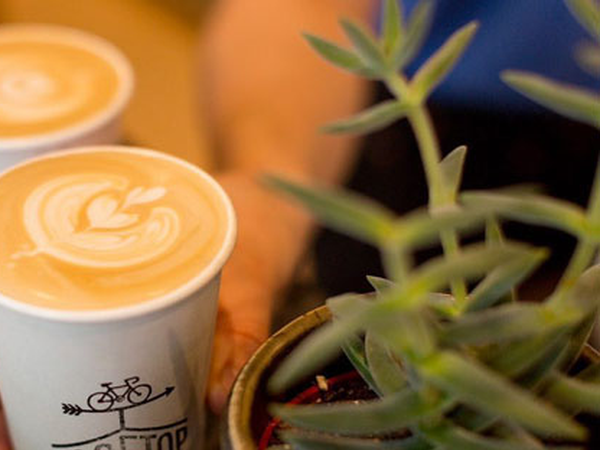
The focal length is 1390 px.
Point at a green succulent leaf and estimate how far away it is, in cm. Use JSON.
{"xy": [364, 413], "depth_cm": 36.1}
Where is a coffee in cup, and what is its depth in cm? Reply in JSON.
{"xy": [2, 106], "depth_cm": 56.8}
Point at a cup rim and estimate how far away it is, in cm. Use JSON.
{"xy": [116, 310], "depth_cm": 40.8}
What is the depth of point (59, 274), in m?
0.43
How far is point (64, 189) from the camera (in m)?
0.47
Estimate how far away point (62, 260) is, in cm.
43.4
